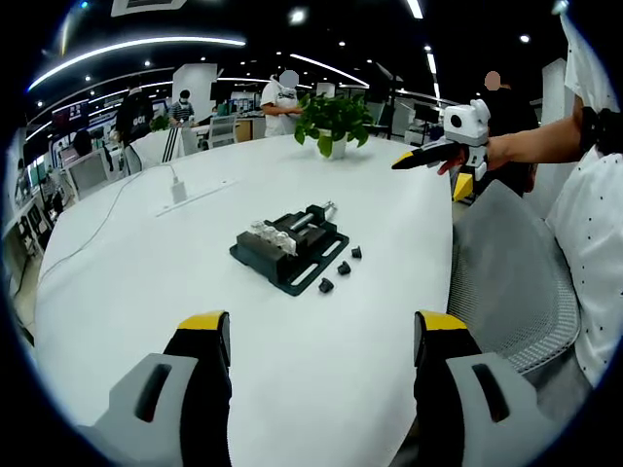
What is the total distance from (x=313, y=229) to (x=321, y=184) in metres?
0.29

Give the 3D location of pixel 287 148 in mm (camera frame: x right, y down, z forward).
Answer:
(-170, -424, 1046)

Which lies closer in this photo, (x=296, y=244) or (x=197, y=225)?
(x=296, y=244)

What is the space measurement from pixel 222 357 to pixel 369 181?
64.8 centimetres

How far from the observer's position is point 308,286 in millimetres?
265

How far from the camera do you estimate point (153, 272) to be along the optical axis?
0.789 ft

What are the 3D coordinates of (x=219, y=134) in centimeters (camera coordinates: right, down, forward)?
(-159.3, -147.5, 278.2)

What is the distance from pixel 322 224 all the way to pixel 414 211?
0.27 m

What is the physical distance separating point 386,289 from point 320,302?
9.6 centimetres

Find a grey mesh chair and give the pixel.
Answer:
[506,272]

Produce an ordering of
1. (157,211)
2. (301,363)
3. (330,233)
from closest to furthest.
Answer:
1. (301,363)
2. (330,233)
3. (157,211)

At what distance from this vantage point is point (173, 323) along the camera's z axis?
0.18m

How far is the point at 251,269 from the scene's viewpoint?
0.28m

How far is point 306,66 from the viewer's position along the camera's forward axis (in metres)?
4.77

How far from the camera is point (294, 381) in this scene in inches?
6.09

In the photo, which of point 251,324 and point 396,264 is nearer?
point 251,324

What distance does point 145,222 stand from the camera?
35.4 centimetres

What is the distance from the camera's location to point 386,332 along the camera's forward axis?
20.9cm
